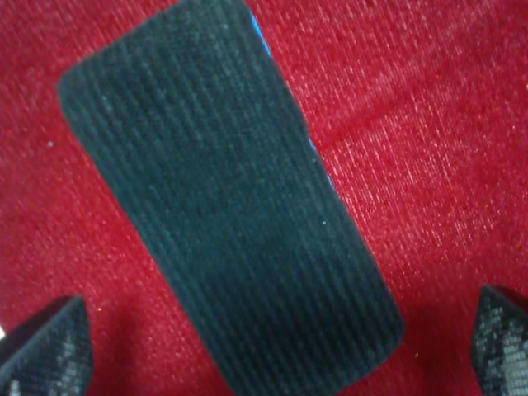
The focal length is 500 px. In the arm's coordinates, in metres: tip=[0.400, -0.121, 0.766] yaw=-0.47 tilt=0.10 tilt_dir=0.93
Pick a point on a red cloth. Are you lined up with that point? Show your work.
Red cloth: at (409, 88)
Spot straight below the gripper: (278, 299)
Gap right in the picture: about 0.039 m
Gap up in the picture: about 0.053 m
Picture right, in the arm's axes = (cos(yaw), sin(yaw)) = (cos(-0.47), sin(-0.47)) = (0.892, -0.453)
Picture up, in the arm's axes = (-sin(yaw), cos(yaw)) = (0.453, 0.892)
Move = gap right * picture right + gap up * picture up = 0.039 * (0.892, -0.453) + 0.053 * (0.453, 0.892) = (0.059, 0.030) m
Target = tip + move = (0.400, -0.121) + (0.059, 0.030) = (0.459, -0.091) m
Length of the move = sqrt(0.059^2 + 0.030^2) = 0.066 m
Lined up (within 0.02 m)? 0.066 >= 0.02, so no
